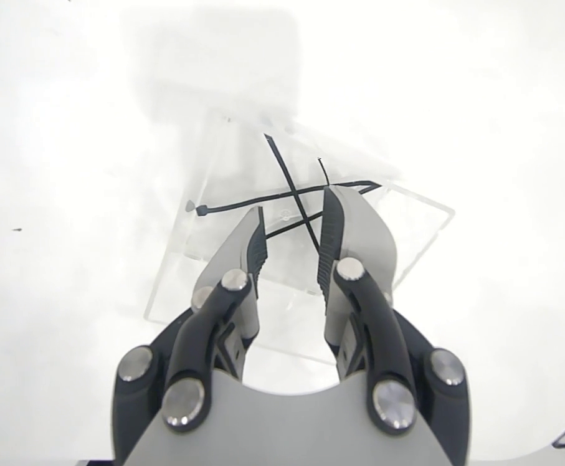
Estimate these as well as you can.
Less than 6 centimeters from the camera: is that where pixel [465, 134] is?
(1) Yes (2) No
2
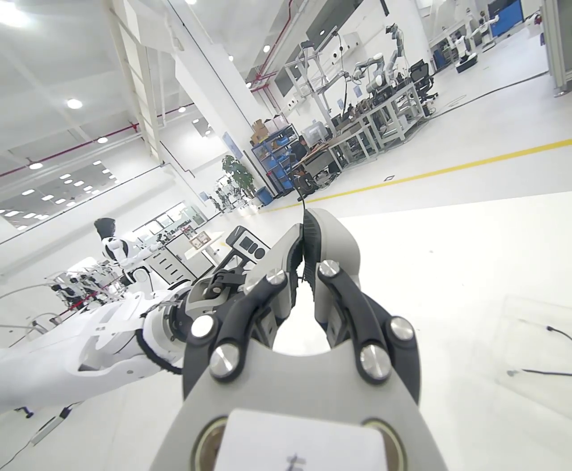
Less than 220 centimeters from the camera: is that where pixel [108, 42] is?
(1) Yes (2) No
2
